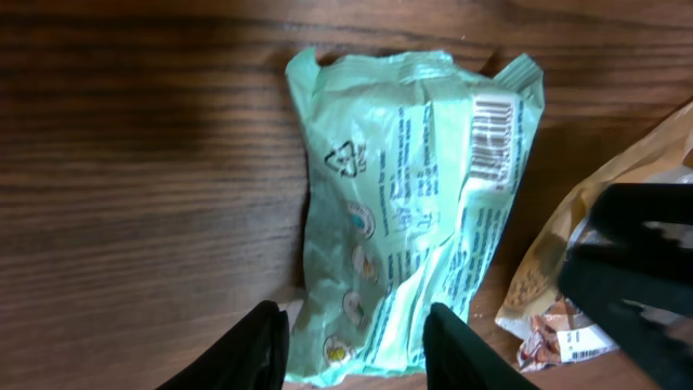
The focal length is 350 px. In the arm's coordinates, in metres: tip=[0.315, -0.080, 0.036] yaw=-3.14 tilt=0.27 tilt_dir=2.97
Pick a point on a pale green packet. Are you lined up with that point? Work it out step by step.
Pale green packet: pixel (419, 128)
Where the gripper would land: (322, 255)
Error right in the picture ≈ 0.025 m
Error up in the picture ≈ 0.046 m
Picture right, in the arm's axes = (cos(yaw), sin(yaw)) = (cos(-3.14), sin(-3.14)) = (-1.000, -0.002)
Picture up, in the arm's axes = (-sin(yaw), cos(yaw)) = (0.002, -1.000)
Move = error right · picture right + error up · picture up = 0.025 · (-1.000, -0.002) + 0.046 · (0.002, -1.000) = (-0.025, -0.046) m
Target = tip + move = (0.315, -0.080) + (-0.025, -0.046) = (0.290, -0.126) m
Distance to move = √((-0.025)² + (-0.046)²) = 0.052 m
Lined up (within 0.02 m)? 0.052 ≥ 0.02, so no
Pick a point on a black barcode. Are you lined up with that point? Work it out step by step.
Black barcode: pixel (494, 107)
Where the gripper would land: (322, 255)
Error right in the picture ≈ 0.050 m
Error up in the picture ≈ 0.049 m
Picture right, in the arm's axes = (cos(yaw), sin(yaw)) = (cos(-3.14), sin(-3.14)) = (-1.000, -0.002)
Picture up, in the arm's axes = (-sin(yaw), cos(yaw)) = (0.002, -1.000)
Move = error right · picture right + error up · picture up = 0.050 · (-1.000, -0.002) + 0.049 · (0.002, -1.000) = (-0.050, -0.049) m
Target = tip + move = (0.315, -0.080) + (-0.050, -0.049) = (0.265, -0.129) m
Distance to move = √((-0.050)² + (-0.049)²) = 0.070 m
Lined up (within 0.02 m)? 0.070 ≥ 0.02, so no
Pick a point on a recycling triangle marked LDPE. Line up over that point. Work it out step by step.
Recycling triangle marked LDPE: pixel (340, 160)
Where the gripper would land: (322, 255)
Error right in the picture ≈ 0.003 m
Error up in the picture ≈ 0.039 m
Picture right, in the arm's axes = (cos(yaw), sin(yaw)) = (cos(-3.14), sin(-3.14)) = (-1.000, -0.002)
Picture up, in the arm's axes = (-sin(yaw), cos(yaw)) = (0.002, -1.000)
Move = error right · picture right + error up · picture up = 0.003 · (-1.000, -0.002) + 0.039 · (0.002, -1.000) = (-0.003, -0.039) m
Target = tip + move = (0.315, -0.080) + (-0.003, -0.039) = (0.312, -0.119) m
Distance to move = √((-0.003)² + (-0.039)²) = 0.039 m
Lined up before the move (within 0.02 m)? 0.039 ≥ 0.02, so no
